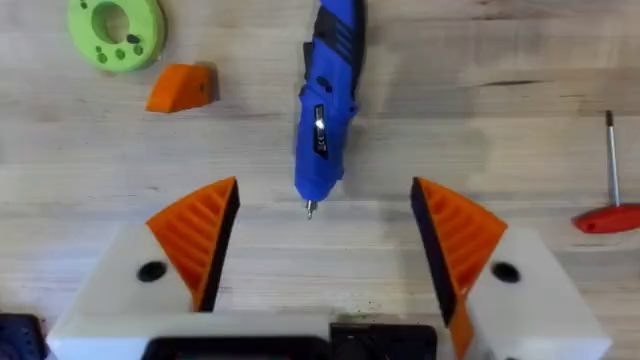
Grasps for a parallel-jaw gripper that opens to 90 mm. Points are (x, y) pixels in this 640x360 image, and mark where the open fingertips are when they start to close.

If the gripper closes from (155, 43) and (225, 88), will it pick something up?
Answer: No

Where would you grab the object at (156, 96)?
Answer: [[174, 46], [178, 130]]

